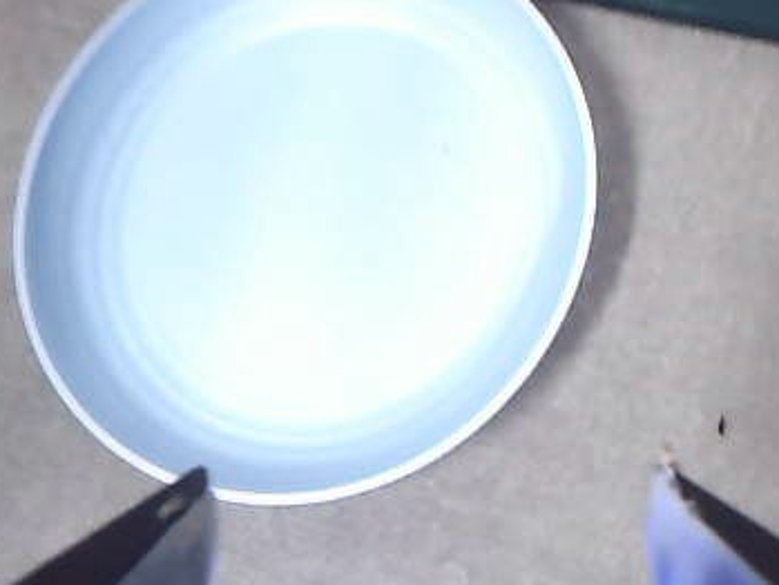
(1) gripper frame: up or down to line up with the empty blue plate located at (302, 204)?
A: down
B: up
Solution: A
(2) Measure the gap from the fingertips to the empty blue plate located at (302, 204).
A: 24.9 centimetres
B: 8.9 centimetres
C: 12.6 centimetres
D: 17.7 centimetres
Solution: A
